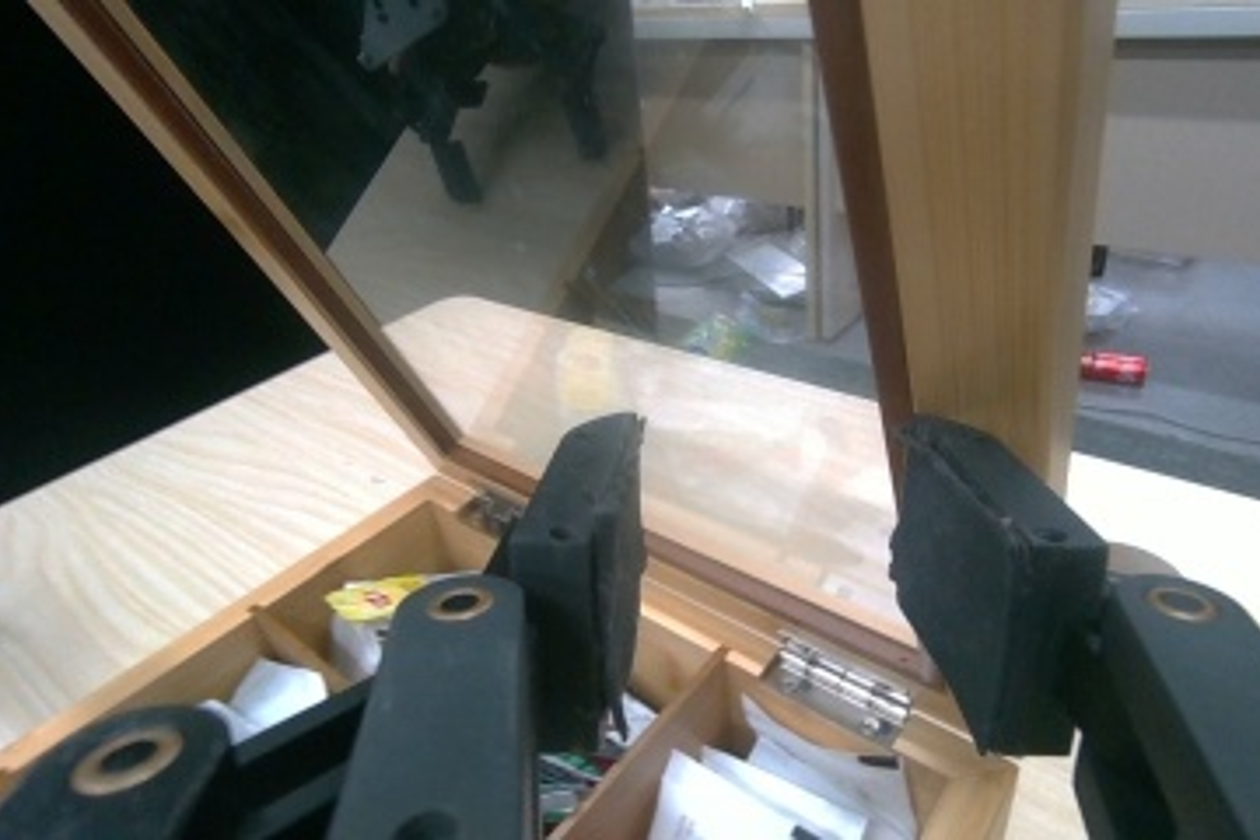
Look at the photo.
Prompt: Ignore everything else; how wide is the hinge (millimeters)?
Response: Roughly 15 mm.

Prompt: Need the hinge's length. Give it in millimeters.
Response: Looks like 38 mm.

